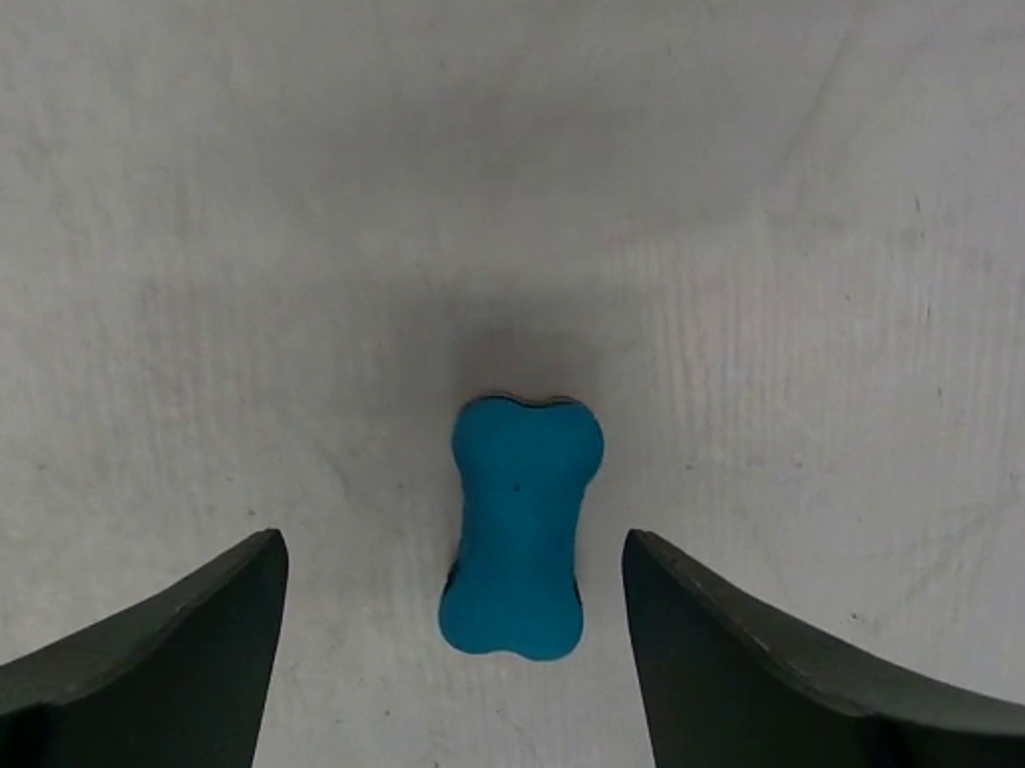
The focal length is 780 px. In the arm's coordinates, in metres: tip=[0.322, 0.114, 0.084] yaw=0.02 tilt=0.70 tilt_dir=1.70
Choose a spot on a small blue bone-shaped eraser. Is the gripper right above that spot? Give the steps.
Small blue bone-shaped eraser: pixel (528, 456)
Spot straight below the gripper: (472, 488)
Offset right in the picture ≈ 0.014 m
Offset up in the picture ≈ 0.009 m
Picture right, in the arm's axes = (cos(yaw), sin(yaw)) = (cos(0.02), sin(0.02)) = (1.000, 0.020)
Picture up, in the arm's axes = (-sin(yaw), cos(yaw)) = (-0.020, 1.000)
Move = offset right × picture right + offset up × picture up = 0.014 × (1.000, 0.020) + 0.009 × (-0.020, 1.000) = (0.014, 0.009) m
Target = tip + move = (0.322, 0.114) + (0.014, 0.009) = (0.336, 0.123) m
Length of the move = √(0.014² + 0.009²) = 0.017 m
Lined up (within 0.02 m)? 0.017 < 0.02, so yes
